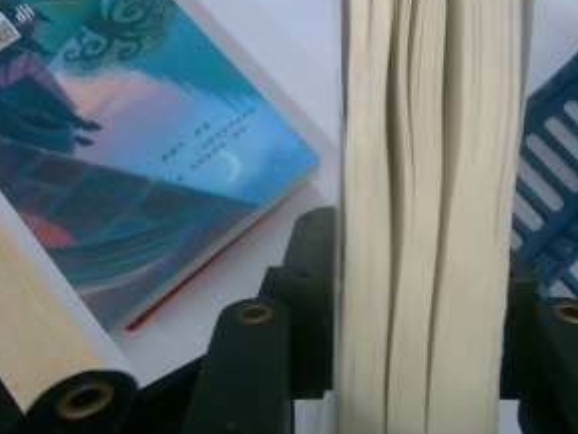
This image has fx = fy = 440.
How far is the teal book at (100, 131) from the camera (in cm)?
28.3
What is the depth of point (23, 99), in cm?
28.9
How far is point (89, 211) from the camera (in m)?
0.272
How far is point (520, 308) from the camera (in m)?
0.076
